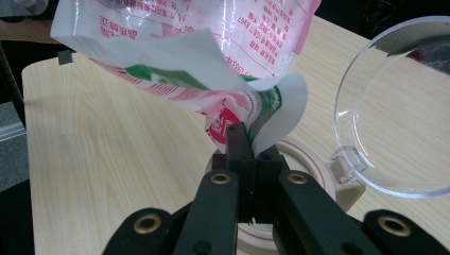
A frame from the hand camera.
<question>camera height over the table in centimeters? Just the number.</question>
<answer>21.8</answer>
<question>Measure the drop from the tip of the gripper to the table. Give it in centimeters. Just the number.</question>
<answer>13.1</answer>
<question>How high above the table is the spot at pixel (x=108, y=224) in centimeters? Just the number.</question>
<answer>0.0</answer>
